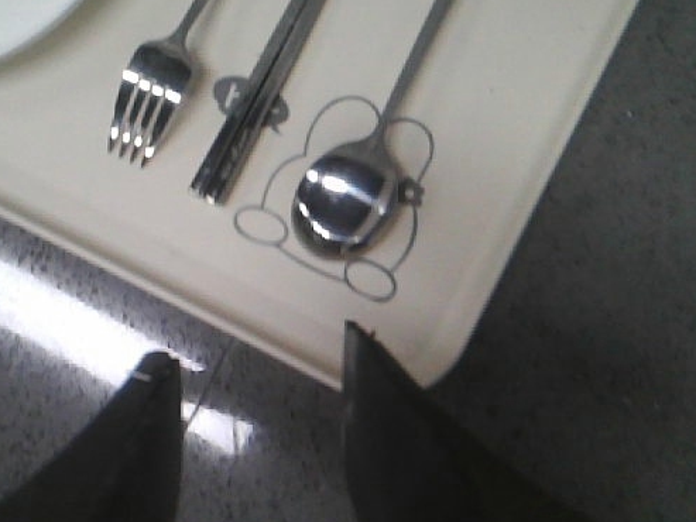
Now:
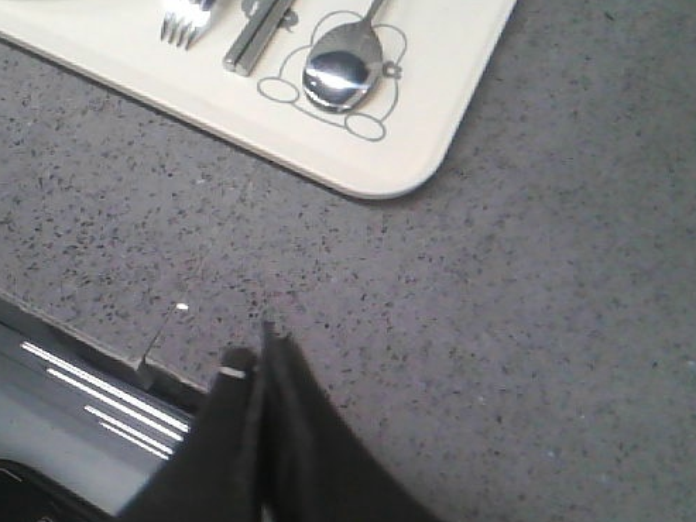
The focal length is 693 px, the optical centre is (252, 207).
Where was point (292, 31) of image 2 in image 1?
[281, 132]
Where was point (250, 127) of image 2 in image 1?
[225, 285]
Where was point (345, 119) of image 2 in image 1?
[344, 268]
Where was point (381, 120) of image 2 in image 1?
[392, 270]
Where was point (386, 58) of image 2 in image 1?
[403, 174]
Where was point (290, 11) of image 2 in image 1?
[278, 100]
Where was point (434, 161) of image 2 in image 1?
[454, 356]
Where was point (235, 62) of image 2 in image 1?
[203, 193]
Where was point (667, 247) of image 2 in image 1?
out of view
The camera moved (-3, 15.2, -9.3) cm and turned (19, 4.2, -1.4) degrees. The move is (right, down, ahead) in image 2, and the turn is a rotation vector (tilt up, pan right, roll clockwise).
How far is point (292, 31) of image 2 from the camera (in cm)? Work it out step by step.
Match in image 1: (281, 132)
Lens distortion: small
With the camera's turn undone = (281, 132) rotated by (-19, -4.2, 1.4) degrees = (229, 365)
Shift in y = 365 − 31 = 334 px
Pixels from centre = 365 − 207 = 158 px
Depth = (focal length × move down − pixels from centre × move ahead) ÷ shift = (693 × 15.2 − 158 × (-9.3)) ÷ 334 = (10533.6 − (-1469.4)) ÷ 334 = 12003 ÷ 334 = 35.9 cm
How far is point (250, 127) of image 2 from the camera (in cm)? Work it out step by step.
Match in image 1: (225, 285)
Lens distortion: small
With the camera's turn undone = (225, 285) rotated by (-19, -4.2, 1.4) degrees = (163, 536)
Shift in y = 536 − 127 = 409 px
Pixels from centre = 536 − 207 = 329 px
Depth = (focal length × move down − pixels from centre × move ahead) ÷ shift = (693 × 15.2 − 329 × (-9.3)) ÷ 409 = (10533.6 − (-3059.7)) ÷ 409 = 13593.3 ÷ 409 = 33.2 cm
